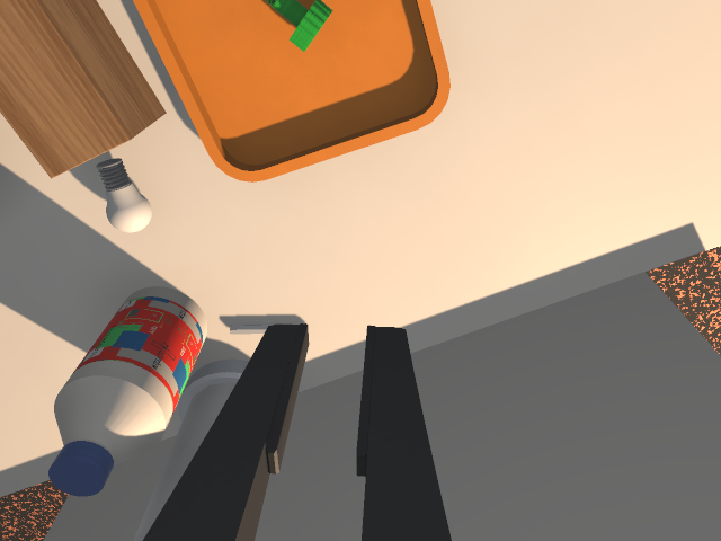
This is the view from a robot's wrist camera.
In camera coordinates, the bottle at pixel (126, 387) has a depth of 34 centimetres.
The spot at pixel (720, 493) sits 49 centimetres from the camera.
The estimated depth of the spot at pixel (96, 435) from the camera is 33 centimetres.
Of the block at pixel (55, 77) and the bulb at pixel (123, 198), the shallower in depth is the block.
Looking through the camera, the bolt at pixel (303, 19) is about 32 centimetres away.
Depth comparison of the spot at pixel (39, 19) and the spot at pixel (379, 142): the farther is the spot at pixel (379, 142).
The spot at pixel (292, 296) lies at roughly 44 centimetres from the camera.
